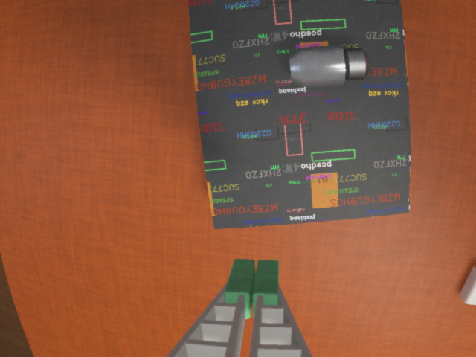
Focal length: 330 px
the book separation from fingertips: 0.088 m
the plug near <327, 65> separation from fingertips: 0.105 m
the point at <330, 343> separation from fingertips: 0.177 m
